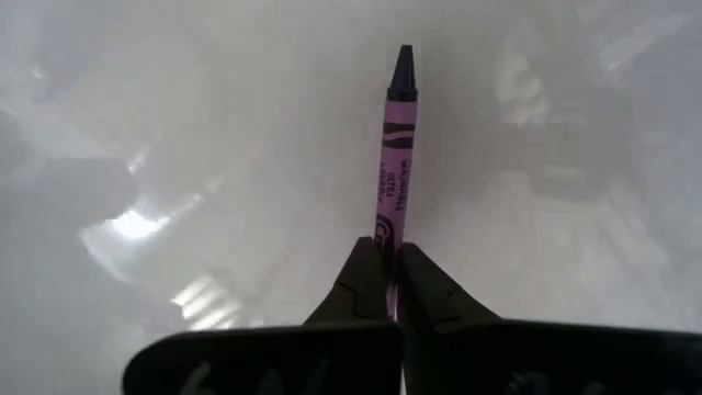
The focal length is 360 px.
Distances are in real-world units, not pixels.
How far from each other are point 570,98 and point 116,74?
0.134 m

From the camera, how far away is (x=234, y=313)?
150mm

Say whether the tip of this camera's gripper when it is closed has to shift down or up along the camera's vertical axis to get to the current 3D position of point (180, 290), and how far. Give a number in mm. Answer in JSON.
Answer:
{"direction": "down", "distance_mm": 21}

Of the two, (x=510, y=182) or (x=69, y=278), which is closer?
(x=510, y=182)

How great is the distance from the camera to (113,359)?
181 millimetres

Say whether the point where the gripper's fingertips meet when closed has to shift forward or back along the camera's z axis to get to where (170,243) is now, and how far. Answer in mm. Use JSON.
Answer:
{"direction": "forward", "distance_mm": 30}

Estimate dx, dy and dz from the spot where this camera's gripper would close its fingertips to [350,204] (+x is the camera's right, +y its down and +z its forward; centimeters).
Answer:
(-1.2, -1.6, 0.8)

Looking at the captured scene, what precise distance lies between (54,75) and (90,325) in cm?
12.1

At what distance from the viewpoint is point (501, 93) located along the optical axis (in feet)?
0.310

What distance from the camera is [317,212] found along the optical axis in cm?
12.1

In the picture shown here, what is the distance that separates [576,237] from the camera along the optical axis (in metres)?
0.108

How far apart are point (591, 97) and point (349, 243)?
0.083 meters

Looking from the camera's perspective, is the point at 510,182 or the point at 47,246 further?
the point at 47,246

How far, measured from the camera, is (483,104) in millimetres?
96

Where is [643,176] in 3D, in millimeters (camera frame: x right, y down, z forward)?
(80, -6, 97)

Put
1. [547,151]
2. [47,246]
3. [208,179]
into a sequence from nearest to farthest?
[547,151]
[208,179]
[47,246]

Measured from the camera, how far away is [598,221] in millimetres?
105

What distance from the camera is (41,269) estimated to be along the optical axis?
0.160m

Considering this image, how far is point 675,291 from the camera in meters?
0.111

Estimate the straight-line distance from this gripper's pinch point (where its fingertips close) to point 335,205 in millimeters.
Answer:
25

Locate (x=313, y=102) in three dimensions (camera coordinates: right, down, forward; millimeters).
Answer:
(-12, -28, 104)

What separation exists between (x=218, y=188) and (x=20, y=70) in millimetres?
75

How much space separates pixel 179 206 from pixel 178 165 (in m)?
0.017

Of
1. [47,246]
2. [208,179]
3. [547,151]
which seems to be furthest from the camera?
[47,246]

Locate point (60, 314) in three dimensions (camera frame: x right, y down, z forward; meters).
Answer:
(-0.144, 0.057, 0.172)

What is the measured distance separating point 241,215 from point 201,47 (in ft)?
0.184

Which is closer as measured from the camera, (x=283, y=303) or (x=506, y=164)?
(x=506, y=164)
